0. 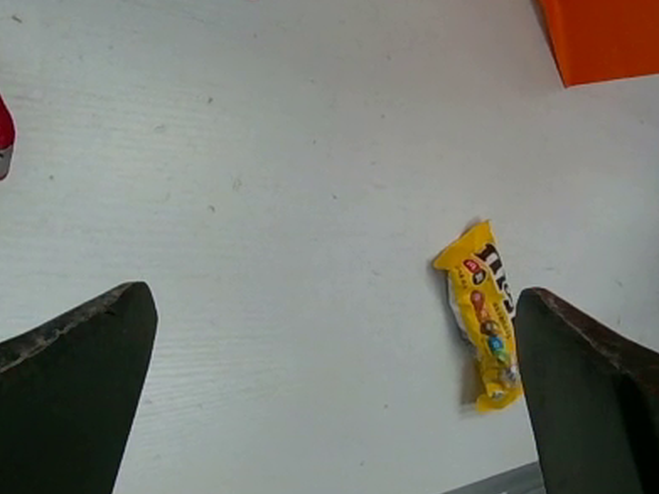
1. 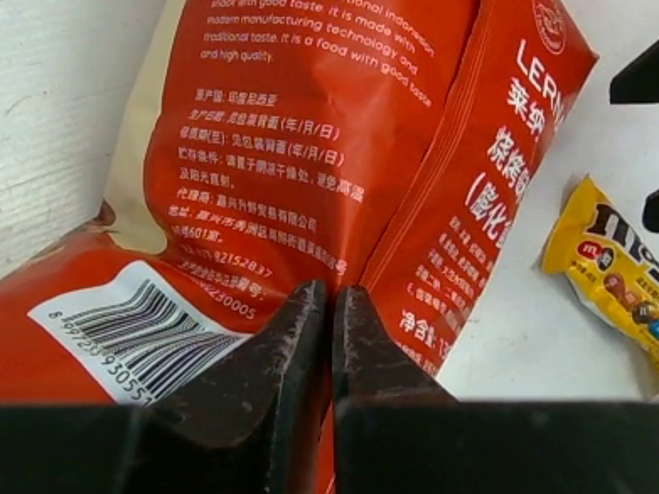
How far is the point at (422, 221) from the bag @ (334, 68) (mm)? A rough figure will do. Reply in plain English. The distance from the point at (422, 221) to the bag @ (334, 68) is 45 mm.
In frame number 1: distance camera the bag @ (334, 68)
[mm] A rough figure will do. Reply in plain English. In camera coordinates, the bag @ (334, 68) has a depth of 154 mm.
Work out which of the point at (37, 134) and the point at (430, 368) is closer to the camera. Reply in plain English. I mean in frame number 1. Between the point at (37, 134) and the point at (430, 368), the one that comes first in depth is the point at (430, 368).
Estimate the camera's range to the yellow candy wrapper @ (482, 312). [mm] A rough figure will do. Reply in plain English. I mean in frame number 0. The photo places the yellow candy wrapper @ (482, 312) at a depth of 449 mm.
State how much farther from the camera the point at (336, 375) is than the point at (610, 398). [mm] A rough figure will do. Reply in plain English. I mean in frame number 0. The distance from the camera to the point at (336, 375) exceeds that to the point at (610, 398) by 305 mm.
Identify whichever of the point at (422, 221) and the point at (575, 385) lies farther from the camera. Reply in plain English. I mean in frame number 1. Of the point at (422, 221) and the point at (575, 385), the one sitting further away is the point at (575, 385).
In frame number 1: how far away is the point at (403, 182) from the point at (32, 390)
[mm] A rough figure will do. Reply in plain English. distance from the point at (32, 390) to the point at (403, 182) is roughly 94 mm
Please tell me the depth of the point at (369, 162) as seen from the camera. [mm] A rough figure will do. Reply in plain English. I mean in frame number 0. Along the camera's viewing axis, the point at (369, 162) is 408 mm out.
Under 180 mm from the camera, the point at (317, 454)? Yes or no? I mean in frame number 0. no
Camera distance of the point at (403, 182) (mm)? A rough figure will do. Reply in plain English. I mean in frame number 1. Along the camera's viewing axis, the point at (403, 182) is 163 mm out.
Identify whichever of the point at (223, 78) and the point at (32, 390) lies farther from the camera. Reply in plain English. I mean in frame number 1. From the camera's viewpoint, the farther of the point at (223, 78) and the point at (32, 390) is the point at (223, 78).
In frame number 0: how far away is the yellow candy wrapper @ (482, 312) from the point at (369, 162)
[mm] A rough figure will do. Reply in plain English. The direct distance between the point at (369, 162) and the yellow candy wrapper @ (482, 312) works out to 132 mm.
